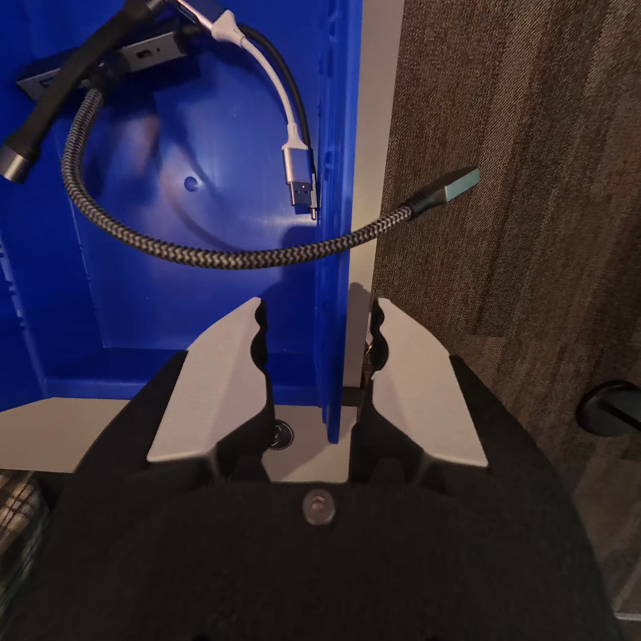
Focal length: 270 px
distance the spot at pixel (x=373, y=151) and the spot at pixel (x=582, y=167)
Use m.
Around 1.068 m.
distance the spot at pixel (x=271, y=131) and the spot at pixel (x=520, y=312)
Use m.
Around 1.097 m.
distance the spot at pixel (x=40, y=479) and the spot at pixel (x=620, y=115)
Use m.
Around 1.542 m.
